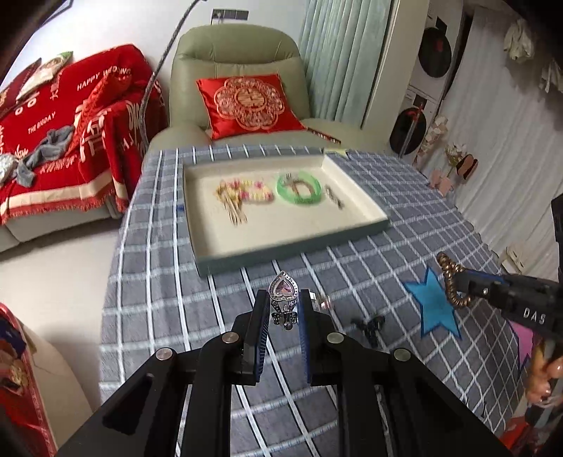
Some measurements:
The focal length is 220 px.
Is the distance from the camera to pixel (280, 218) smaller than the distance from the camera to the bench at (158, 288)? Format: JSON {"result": false}
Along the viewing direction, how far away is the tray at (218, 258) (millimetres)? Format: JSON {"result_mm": 216}
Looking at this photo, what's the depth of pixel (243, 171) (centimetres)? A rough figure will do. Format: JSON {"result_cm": 38}
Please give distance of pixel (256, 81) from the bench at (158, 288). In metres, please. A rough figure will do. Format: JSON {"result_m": 0.99}
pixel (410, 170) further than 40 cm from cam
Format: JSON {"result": true}
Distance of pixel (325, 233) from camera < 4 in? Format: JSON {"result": false}
